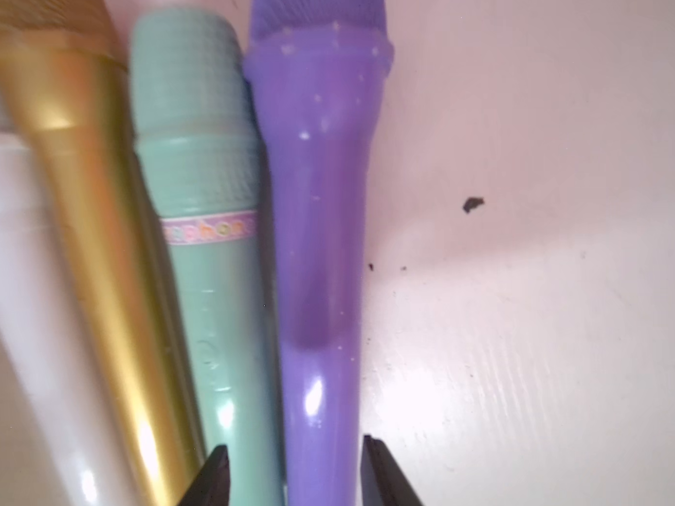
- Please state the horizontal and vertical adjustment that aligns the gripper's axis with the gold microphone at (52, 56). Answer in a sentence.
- To center the gold microphone at (52, 56) on the tool axis, the gripper moves 8.1 cm left and 10.0 cm up.
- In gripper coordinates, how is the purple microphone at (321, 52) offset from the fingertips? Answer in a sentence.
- It's 0.6 cm right, 9.8 cm up and 3.8 cm forward.
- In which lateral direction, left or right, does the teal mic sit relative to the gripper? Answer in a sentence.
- That's left.
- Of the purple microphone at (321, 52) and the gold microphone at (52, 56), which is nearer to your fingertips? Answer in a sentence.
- The purple microphone is the nearer one.
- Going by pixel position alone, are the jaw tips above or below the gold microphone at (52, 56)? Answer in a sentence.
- In the picture, the jaw tips are below the gold microphone at (52, 56).
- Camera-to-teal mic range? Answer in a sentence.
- The teal mic sits about 10.4 cm away.
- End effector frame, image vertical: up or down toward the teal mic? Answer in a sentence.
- Move the hand up.
